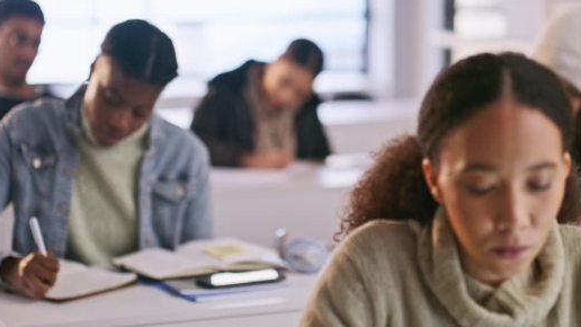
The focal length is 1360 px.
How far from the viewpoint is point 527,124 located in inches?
61.7

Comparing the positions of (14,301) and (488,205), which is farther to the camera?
(14,301)

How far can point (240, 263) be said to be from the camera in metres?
2.93

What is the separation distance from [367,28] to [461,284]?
6916 millimetres

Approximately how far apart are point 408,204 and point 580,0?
16.4 feet

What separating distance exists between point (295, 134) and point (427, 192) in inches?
136

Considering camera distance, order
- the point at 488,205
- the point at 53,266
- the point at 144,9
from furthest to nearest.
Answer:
the point at 144,9 → the point at 53,266 → the point at 488,205

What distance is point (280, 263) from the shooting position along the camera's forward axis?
297cm

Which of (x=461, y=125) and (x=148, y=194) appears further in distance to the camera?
(x=148, y=194)

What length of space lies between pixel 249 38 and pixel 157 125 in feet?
16.4

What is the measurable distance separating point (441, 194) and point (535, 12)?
557 cm

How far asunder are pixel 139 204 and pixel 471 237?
5.06 feet

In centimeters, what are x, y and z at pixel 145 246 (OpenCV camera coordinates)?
(-33, 19, 306)

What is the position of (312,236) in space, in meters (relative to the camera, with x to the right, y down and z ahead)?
(0.07, 0.22, 4.19)

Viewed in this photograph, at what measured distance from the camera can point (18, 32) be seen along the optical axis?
3.79 m

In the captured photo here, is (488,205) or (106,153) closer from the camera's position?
(488,205)

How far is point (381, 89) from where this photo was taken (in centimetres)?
843

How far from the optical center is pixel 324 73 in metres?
8.48

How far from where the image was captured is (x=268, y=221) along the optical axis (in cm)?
413

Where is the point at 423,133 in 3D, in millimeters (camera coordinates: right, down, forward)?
(162, -36, 1651)

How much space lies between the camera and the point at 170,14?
7.76 meters

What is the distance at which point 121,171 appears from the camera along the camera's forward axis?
3.04 meters

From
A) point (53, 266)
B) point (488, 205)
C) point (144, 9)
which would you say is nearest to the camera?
point (488, 205)
